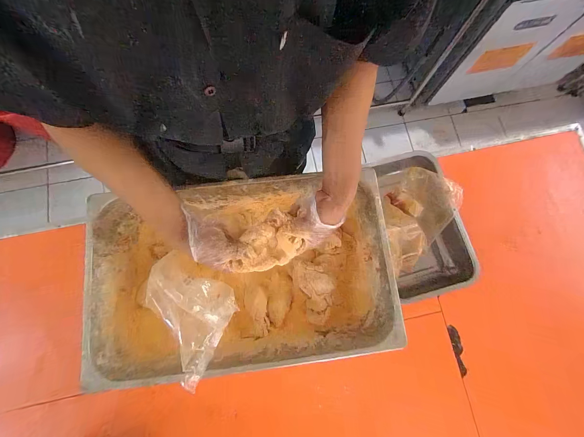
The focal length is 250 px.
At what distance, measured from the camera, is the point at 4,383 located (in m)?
0.535

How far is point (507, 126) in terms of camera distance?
1.480 meters

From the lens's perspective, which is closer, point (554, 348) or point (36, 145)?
point (554, 348)

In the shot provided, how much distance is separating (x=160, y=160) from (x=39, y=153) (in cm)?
160.1

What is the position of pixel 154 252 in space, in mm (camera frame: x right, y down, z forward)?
(-308, 76, 566)

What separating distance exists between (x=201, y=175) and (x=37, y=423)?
61.5cm

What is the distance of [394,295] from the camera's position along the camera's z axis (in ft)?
1.439

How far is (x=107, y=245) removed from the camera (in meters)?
0.467

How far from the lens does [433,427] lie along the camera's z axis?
24.43 inches

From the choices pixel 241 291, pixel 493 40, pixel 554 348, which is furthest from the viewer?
pixel 493 40

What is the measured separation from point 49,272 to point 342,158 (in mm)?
787

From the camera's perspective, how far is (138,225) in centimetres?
54.9

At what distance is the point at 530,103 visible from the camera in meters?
1.397

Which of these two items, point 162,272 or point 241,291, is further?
point 241,291

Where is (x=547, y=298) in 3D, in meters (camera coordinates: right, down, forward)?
(0.732, 0.228, 0.724)

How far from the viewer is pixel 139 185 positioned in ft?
1.295

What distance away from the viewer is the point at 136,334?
0.512 metres

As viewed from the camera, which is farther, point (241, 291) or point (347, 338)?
point (241, 291)

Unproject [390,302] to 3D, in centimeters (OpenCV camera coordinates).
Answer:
(17.3, 14.8, 44.5)

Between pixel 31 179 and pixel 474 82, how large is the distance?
107.74 inches

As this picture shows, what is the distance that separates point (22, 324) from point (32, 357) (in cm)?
7.6

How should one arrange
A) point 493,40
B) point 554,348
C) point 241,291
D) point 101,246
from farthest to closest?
point 493,40
point 554,348
point 241,291
point 101,246

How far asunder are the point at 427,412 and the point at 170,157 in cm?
80.2
